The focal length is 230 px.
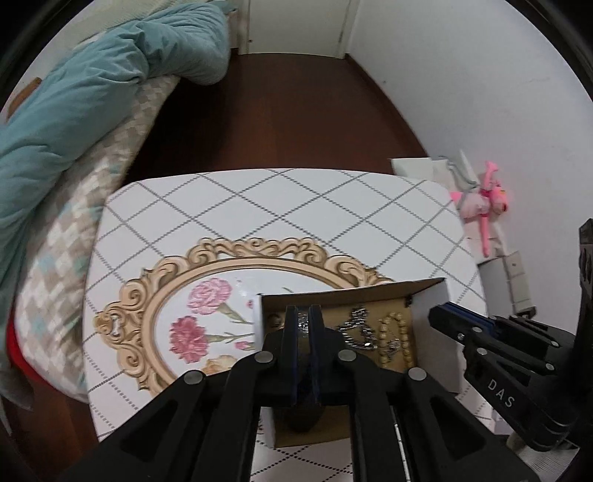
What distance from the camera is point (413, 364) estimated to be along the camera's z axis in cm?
21.4

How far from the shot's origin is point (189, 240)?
0.241m

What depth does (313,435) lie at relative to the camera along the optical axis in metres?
0.134

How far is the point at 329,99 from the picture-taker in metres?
1.133

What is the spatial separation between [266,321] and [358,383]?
0.164 m

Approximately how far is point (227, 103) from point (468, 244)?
1274 millimetres

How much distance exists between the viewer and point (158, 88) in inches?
15.71

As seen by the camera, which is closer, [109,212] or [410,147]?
[109,212]

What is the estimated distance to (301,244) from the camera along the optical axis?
25.7 cm

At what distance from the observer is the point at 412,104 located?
92.3 cm

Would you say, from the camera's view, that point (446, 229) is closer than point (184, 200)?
No

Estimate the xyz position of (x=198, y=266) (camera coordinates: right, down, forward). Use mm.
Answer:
(-110, 16, 232)

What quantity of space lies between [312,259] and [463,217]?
65.5 centimetres

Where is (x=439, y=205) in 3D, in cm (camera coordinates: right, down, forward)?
(22.9, -7.5, 31.4)

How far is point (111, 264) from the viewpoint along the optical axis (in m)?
0.215

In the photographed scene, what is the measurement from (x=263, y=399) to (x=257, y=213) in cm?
22.6

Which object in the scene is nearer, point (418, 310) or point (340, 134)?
point (418, 310)

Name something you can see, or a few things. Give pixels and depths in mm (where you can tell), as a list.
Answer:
- silver link chain (356, 330)
- wooden bead bracelet (402, 334)
- ornate floral medallion (208, 308): 217 mm
